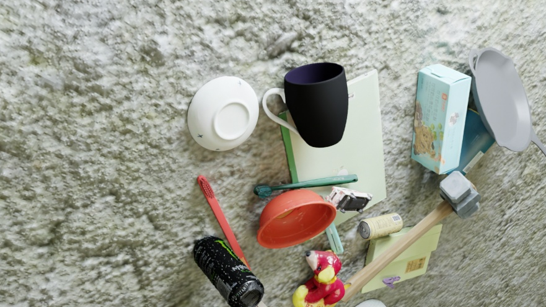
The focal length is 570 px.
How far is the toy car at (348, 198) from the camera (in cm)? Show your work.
Edges: (326, 196), (367, 205)
Physical span ≈ 7.0 cm
Span in the image = √((367 − 326)² + (205 − 196)²) = 42 px
Distance = focal length × physical span / span in the image = 570 × 7.0 / 42 = 95.0 cm
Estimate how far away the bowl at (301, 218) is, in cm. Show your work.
Edges: (256, 240), (332, 204)
Physical span ≈ 12.9 cm
Span in the image = √((332 − 256)² + (240 − 204)²) = 84 px
Distance = focal length × physical span / span in the image = 570 × 12.9 / 84 = 87.5 cm
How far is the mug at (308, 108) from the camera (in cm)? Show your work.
Edges: (262, 104), (348, 104)
Physical span ≈ 12.1 cm
Span in the image = 348 − 262 = 86 px
Distance = focal length × physical span / span in the image = 570 × 12.1 / 86 = 80.2 cm
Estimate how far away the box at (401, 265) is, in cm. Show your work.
Edges: (361, 292), (442, 225)
Physical span ≈ 21.5 cm
Span in the image = √((442 − 361)² + (292 − 225)²) = 105 px
Distance = focal length × physical span / span in the image = 570 × 21.5 / 105 = 116.7 cm
